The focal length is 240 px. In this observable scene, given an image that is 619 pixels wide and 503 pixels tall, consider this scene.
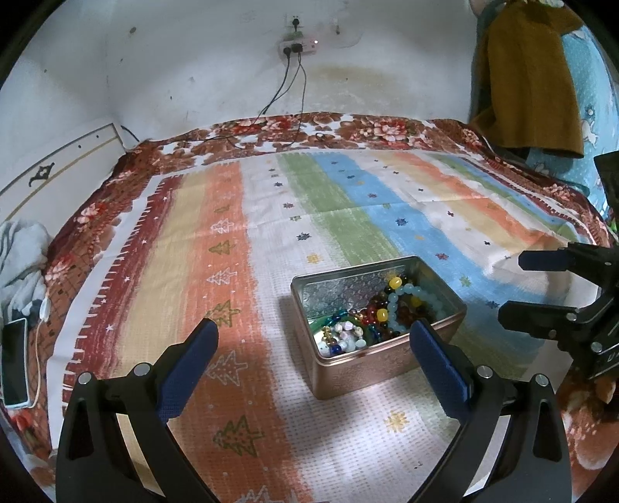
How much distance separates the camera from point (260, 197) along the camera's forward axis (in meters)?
0.50

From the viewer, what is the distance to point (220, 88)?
0.87m

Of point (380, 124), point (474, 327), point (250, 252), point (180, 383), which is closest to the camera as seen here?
point (180, 383)

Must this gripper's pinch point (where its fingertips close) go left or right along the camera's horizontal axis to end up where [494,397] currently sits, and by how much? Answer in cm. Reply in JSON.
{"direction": "right", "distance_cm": 5.7}

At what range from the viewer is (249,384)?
189 mm

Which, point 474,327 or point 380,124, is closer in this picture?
point 474,327

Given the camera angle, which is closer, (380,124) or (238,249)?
(238,249)

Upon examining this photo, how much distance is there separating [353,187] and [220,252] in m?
0.35

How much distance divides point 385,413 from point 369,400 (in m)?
0.02

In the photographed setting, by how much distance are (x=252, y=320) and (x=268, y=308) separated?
0.078 feet

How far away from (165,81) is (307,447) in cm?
137.3

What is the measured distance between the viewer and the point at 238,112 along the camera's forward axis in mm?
972

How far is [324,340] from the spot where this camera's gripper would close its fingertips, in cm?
11.2

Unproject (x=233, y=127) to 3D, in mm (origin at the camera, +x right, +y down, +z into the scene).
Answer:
(-381, -608, 963)

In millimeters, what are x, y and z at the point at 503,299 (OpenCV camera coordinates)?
(271, 63, 256)

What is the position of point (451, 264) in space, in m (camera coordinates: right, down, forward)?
(0.215, 0.014, 0.327)

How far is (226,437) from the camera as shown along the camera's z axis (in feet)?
0.48

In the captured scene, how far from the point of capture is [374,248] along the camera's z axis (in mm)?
367

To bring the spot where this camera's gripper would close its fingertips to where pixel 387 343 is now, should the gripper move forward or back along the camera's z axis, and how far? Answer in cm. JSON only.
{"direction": "forward", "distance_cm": 2.6}

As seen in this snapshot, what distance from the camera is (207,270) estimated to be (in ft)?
1.04

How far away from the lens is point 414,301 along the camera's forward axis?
244mm

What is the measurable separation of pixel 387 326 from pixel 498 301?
17.9cm

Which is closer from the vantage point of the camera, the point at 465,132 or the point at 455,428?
the point at 455,428

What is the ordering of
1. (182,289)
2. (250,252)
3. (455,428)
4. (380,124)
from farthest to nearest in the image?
(380,124) > (250,252) > (182,289) > (455,428)

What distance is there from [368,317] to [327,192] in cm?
34.3

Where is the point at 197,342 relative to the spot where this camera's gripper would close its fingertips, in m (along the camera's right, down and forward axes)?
(-0.047, 0.001, -0.046)

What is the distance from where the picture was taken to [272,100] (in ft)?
3.20
